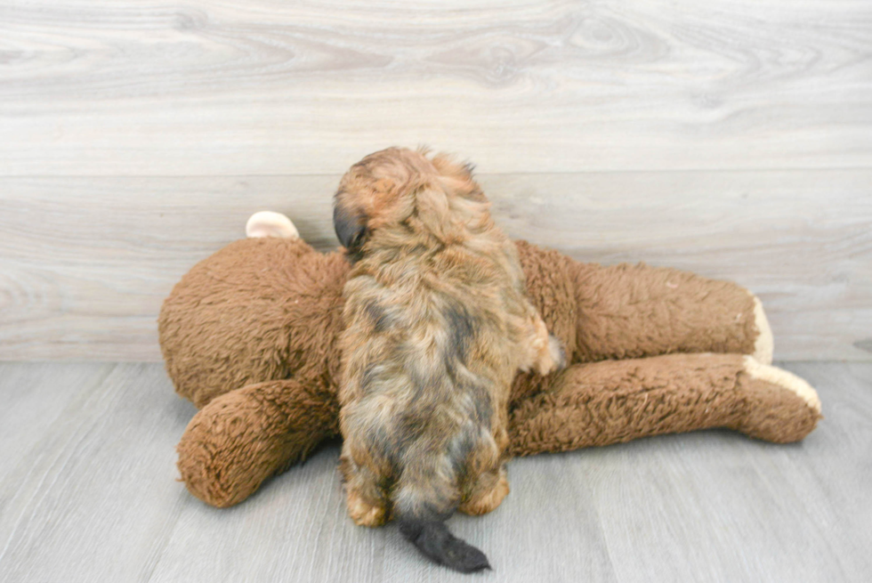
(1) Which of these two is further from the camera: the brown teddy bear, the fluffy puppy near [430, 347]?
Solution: It would be the brown teddy bear.
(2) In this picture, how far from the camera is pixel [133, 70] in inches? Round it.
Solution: Close to 25 inches.
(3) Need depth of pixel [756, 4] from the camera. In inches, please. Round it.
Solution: About 24 inches.
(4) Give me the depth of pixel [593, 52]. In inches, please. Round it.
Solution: It's roughly 25 inches from the lens.
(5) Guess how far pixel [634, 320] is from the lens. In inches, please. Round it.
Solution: About 26 inches.
